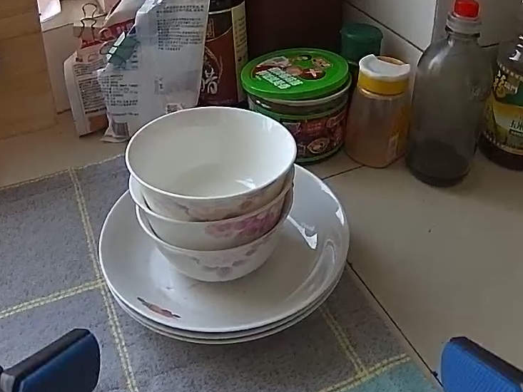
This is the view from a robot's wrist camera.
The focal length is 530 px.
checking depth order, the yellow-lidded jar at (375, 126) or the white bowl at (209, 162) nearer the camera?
The white bowl.
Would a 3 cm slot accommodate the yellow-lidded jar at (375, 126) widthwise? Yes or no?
No.
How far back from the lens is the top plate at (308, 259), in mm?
369 mm.
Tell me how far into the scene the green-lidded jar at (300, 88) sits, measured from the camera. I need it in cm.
45.6 cm.
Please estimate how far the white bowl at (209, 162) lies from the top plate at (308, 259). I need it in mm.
97 mm.
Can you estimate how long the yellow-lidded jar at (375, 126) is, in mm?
104 mm.
